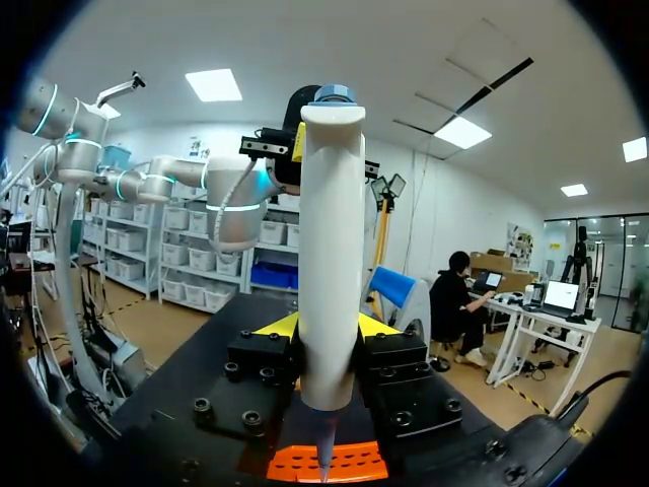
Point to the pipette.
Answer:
(332, 254)

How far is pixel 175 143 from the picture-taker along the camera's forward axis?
8.154 ft

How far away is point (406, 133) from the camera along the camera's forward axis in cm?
253.0

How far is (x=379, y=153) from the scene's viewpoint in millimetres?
2868

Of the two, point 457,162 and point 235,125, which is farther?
point 457,162

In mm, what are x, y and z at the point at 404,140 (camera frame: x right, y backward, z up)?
(1086, -2738, 1387)

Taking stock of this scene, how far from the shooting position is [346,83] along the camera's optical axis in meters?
1.744

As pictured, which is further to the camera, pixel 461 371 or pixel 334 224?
pixel 461 371

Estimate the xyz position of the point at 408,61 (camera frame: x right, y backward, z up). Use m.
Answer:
(0.664, -1.249, 1.465)

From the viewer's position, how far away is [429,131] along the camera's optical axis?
231.9cm

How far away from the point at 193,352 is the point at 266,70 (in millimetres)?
2290

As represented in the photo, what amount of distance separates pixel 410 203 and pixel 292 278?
1.943 metres

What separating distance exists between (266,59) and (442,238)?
3.282 meters

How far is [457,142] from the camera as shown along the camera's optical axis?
2327mm

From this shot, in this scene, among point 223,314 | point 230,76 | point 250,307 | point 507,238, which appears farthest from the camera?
point 507,238

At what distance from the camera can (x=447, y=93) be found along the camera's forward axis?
4.948ft

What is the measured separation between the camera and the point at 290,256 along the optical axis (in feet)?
8.919

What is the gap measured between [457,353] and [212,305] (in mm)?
2727
